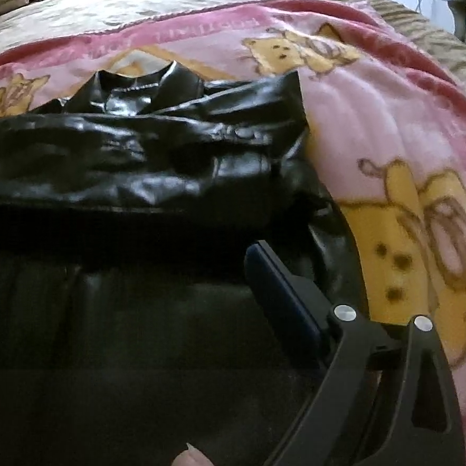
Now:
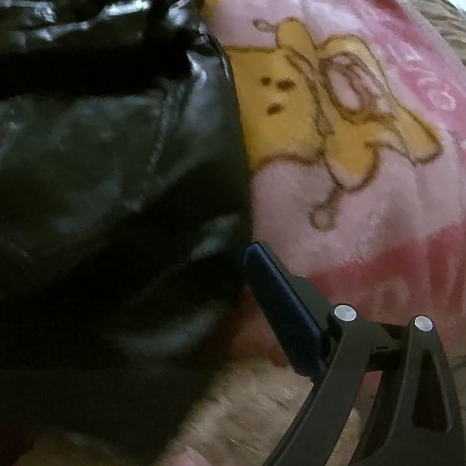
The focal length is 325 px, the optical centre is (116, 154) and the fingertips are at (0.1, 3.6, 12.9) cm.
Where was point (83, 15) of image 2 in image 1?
[183, 163]
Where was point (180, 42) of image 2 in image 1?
[300, 211]
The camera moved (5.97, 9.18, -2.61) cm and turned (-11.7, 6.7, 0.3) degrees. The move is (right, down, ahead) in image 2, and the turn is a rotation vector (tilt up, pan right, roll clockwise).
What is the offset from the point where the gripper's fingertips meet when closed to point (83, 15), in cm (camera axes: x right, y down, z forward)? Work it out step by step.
In image 1: (183, 163)
Lens distortion: too large to triangulate
Depth by eye ≈ 31.7 cm
Right of the camera ≈ -3.5 cm
Down from the camera ≈ -14.6 cm
From the fingertips = (right, down, depth) − fingertips = (-3.5, -14.6, 31.7) − (0.1, 3.6, 12.9) = (-3.6, -18.2, 18.8) cm
Would the fingertips close on that exact spot? no
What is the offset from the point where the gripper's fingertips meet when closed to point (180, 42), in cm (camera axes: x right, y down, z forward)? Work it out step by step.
In image 1: (300, 211)
Lens distortion: too large to triangulate
Depth by eye ≈ 25.7 cm
Right of the camera ≈ 5.3 cm
Down from the camera ≈ -9.4 cm
From the fingertips = (right, down, depth) − fingertips = (5.3, -9.4, 25.7) − (0.1, 3.6, 12.9) = (5.2, -13.0, 12.8) cm
Would the fingertips close on that exact spot? no
